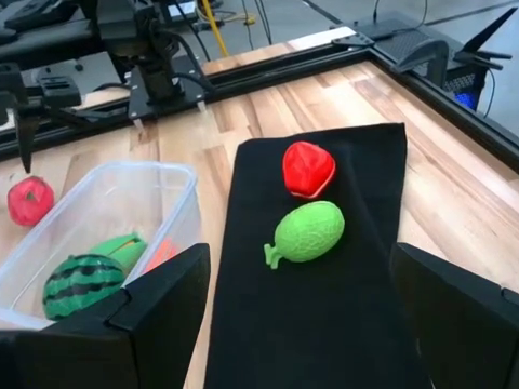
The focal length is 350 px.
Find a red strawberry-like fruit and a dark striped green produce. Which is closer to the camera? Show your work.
Red strawberry-like fruit: at (308, 161), depth ≈ 37.3 cm
Dark striped green produce: at (87, 279), depth ≈ 26.0 cm
Comparison: 26.0 < 37.3
Answer: dark striped green produce
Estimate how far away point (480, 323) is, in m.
0.069
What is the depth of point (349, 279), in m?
0.303
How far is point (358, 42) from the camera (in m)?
0.640
